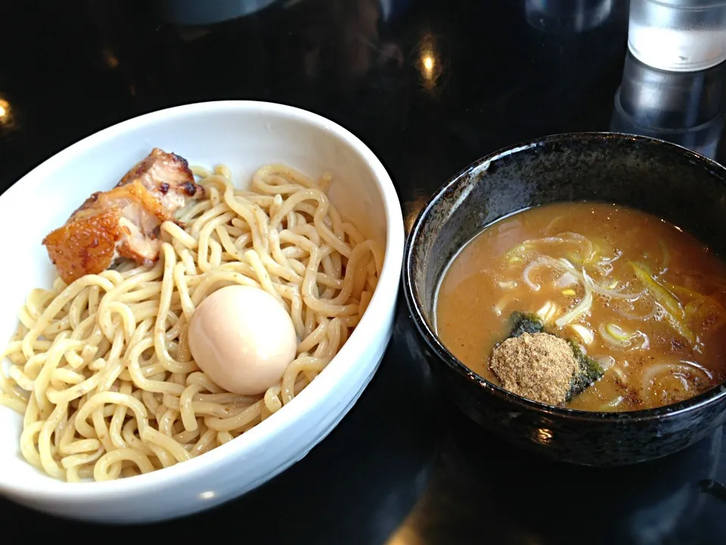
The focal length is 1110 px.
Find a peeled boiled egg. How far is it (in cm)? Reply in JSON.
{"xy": [242, 339], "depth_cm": 49.7}
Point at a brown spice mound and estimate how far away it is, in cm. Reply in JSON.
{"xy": [535, 367], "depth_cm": 46.2}
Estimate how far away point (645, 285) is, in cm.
50.0
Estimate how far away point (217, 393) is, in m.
0.52
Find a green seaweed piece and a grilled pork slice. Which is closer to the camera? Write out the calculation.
Green seaweed piece: pixel (582, 360), depth ≈ 47.1 cm
Grilled pork slice: pixel (123, 218), depth ≈ 55.8 cm
Comparison: 47.1 < 55.8
Answer: green seaweed piece
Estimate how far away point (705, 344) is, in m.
0.47
